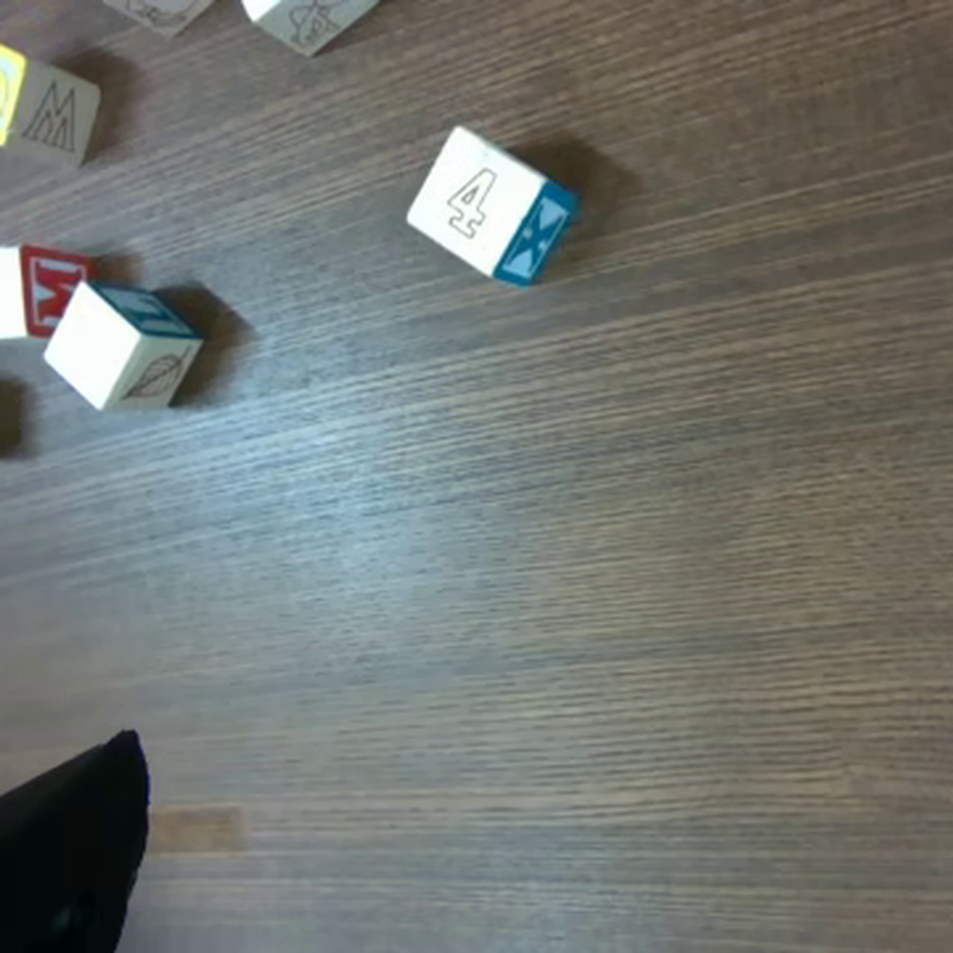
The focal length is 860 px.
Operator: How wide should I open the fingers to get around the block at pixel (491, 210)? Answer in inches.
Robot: About 1.6 inches.
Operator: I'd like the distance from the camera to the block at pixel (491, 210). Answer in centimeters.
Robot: Roughly 22.9 centimeters from the viewpoint.
